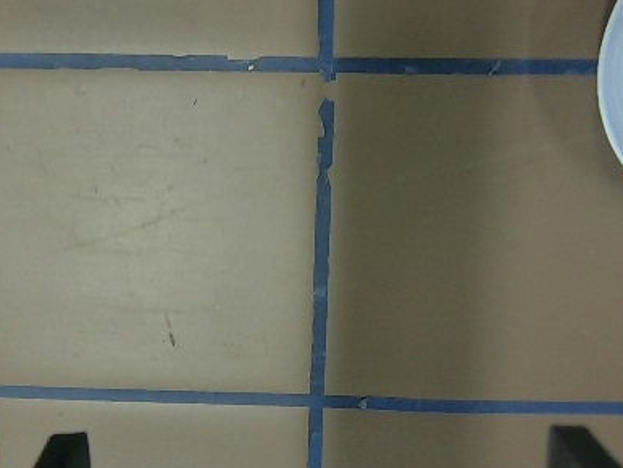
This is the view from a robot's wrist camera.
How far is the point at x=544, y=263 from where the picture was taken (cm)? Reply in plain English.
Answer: The depth of the point at x=544, y=263 is 51.4 centimetres.
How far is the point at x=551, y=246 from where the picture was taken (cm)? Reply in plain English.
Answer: The depth of the point at x=551, y=246 is 51.0 centimetres.
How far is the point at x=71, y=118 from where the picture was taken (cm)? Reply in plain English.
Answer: The depth of the point at x=71, y=118 is 47.1 centimetres.
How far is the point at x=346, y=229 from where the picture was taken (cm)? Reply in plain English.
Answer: The depth of the point at x=346, y=229 is 50.2 centimetres.
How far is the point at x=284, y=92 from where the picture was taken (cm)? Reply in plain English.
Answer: The depth of the point at x=284, y=92 is 47.1 centimetres.
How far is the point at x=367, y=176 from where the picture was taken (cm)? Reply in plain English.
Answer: The depth of the point at x=367, y=176 is 49.0 centimetres.
